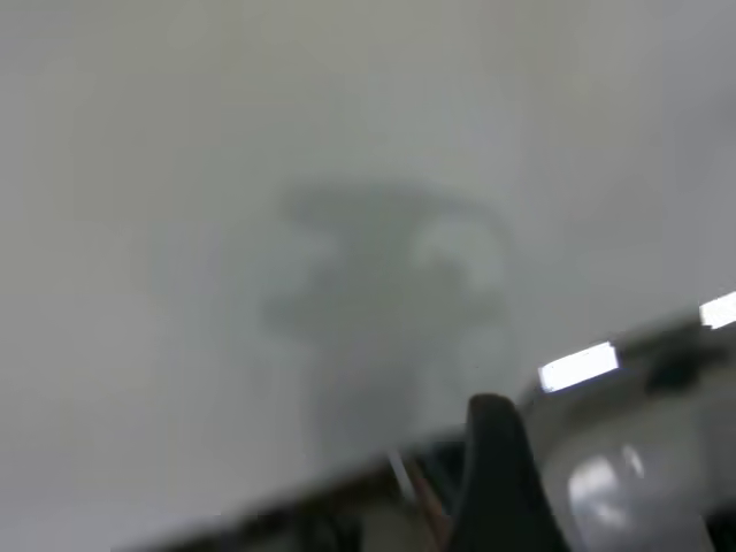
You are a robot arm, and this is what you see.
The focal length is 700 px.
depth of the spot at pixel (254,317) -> 0.534 meters.
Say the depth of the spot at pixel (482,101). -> 0.505 meters.
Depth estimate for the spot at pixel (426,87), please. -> 0.506 meters.
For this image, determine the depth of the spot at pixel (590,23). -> 0.495 meters.
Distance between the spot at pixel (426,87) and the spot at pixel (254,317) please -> 0.212 meters.
